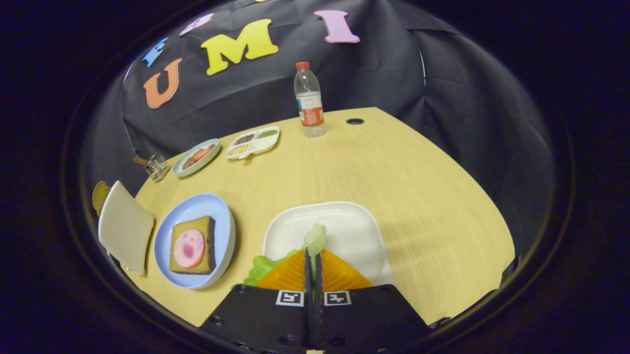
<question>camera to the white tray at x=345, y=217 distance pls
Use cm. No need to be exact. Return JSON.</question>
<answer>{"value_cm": 20}</answer>
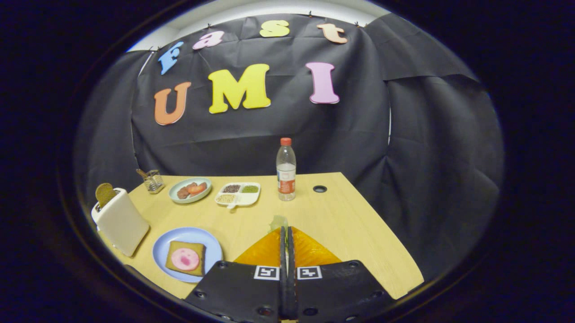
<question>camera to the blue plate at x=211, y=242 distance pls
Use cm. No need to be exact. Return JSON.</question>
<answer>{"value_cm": 25}</answer>
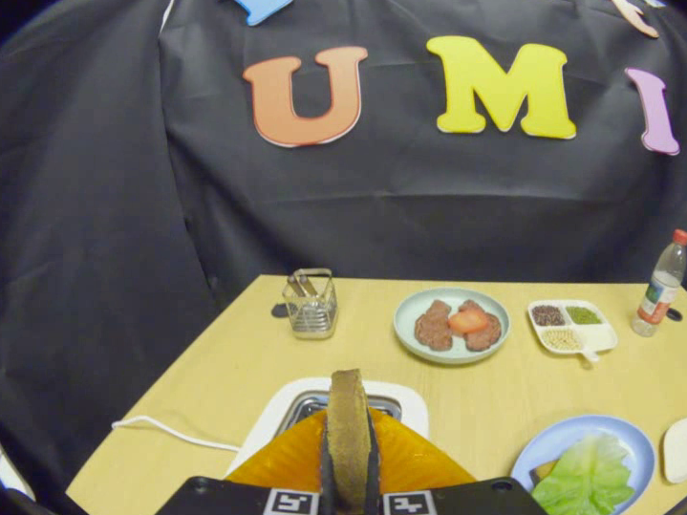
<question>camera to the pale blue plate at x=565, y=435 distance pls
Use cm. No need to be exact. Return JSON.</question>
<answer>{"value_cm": 23}</answer>
